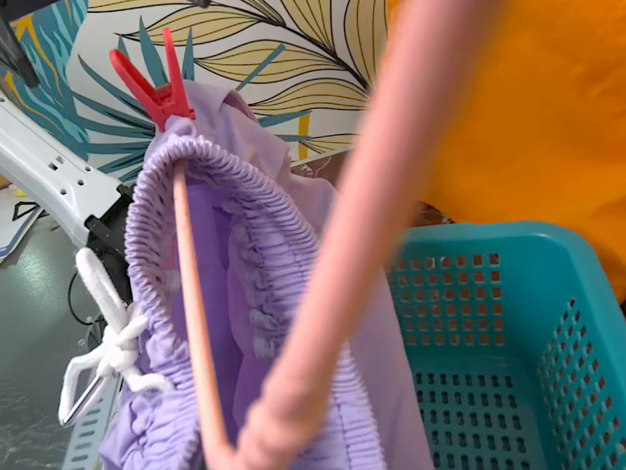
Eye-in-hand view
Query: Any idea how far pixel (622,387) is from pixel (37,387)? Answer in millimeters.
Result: 513
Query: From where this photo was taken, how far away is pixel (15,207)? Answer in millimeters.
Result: 783
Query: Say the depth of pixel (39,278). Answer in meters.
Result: 0.616
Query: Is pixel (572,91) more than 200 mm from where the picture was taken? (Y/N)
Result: Y.
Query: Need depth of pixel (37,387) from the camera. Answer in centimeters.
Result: 47.0
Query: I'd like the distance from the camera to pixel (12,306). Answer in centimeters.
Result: 58.2
